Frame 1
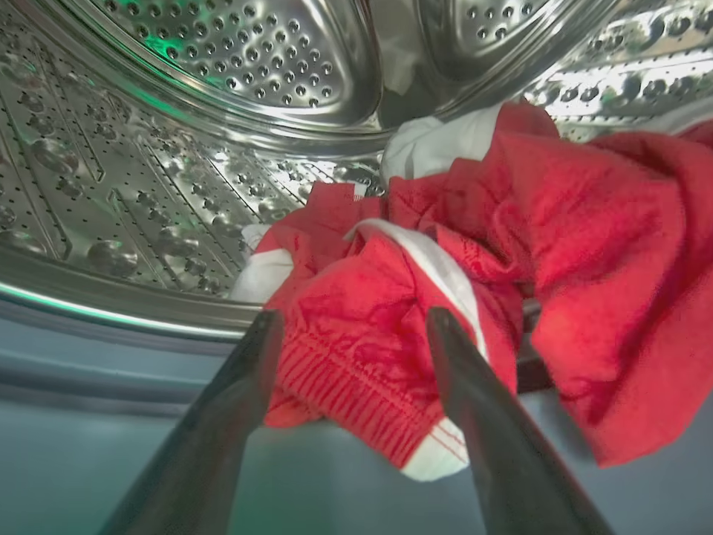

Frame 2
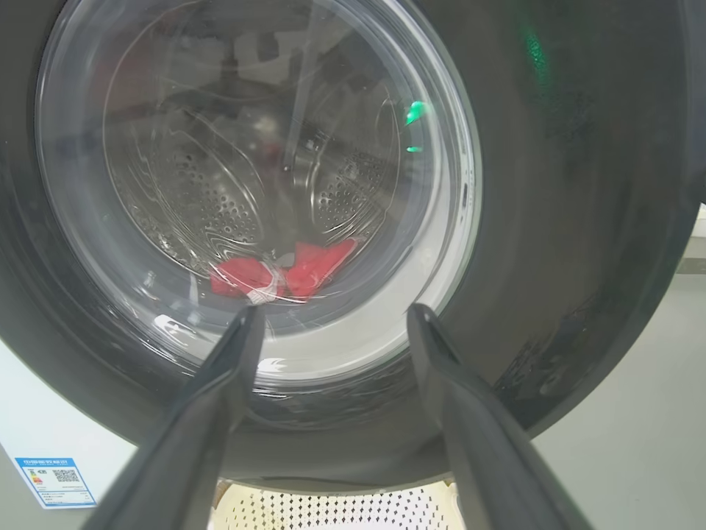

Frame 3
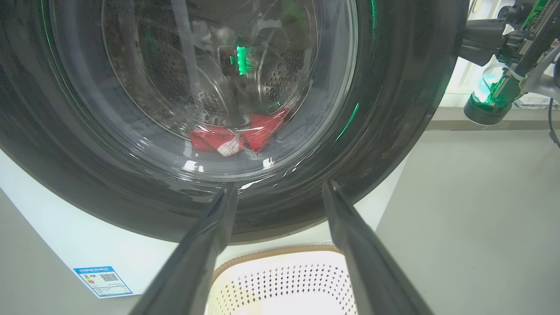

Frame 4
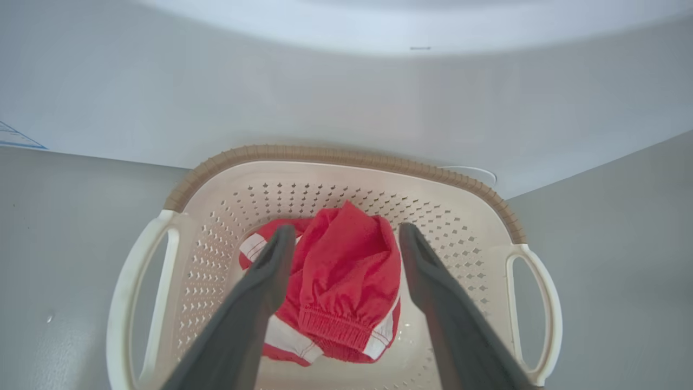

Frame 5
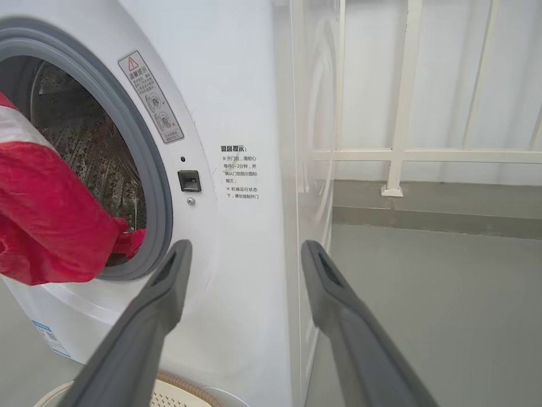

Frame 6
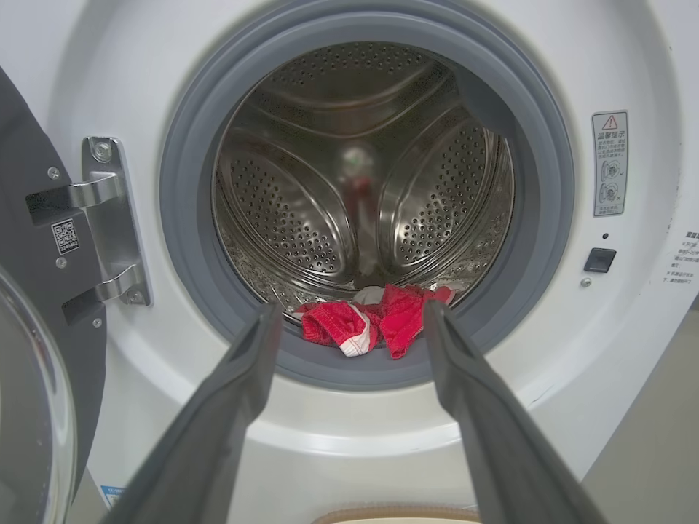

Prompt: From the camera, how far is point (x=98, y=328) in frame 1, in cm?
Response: 14.4 cm

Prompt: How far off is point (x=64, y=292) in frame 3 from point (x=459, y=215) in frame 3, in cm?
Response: 108.1 cm

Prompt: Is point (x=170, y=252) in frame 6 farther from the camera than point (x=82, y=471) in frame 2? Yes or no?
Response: No

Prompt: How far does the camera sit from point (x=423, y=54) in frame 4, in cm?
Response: 13.7 cm

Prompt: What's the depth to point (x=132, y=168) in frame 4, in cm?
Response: 29.5 cm

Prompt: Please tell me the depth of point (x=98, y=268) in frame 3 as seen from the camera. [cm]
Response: 36.0 cm

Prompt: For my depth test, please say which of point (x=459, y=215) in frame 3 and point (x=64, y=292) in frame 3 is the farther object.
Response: Point (x=459, y=215) in frame 3

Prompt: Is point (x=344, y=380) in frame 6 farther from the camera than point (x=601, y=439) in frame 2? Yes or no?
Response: No

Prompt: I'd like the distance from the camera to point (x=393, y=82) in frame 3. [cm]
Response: 23.0 cm

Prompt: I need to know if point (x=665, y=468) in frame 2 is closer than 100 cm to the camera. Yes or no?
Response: Yes

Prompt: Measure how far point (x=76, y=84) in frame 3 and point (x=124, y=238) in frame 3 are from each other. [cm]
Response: 24.1 cm

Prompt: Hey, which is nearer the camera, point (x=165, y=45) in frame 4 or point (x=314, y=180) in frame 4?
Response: Point (x=165, y=45) in frame 4

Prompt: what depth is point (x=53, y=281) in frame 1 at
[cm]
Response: 14.0 cm

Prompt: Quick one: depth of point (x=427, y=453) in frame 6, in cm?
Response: 37.9 cm

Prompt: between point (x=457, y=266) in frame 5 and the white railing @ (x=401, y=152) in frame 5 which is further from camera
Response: The white railing @ (x=401, y=152) in frame 5

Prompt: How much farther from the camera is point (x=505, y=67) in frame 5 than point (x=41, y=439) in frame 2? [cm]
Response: 51.3 cm

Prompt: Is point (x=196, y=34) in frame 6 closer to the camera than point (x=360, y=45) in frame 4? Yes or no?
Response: No

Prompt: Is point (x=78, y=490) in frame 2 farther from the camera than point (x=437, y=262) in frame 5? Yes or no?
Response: No

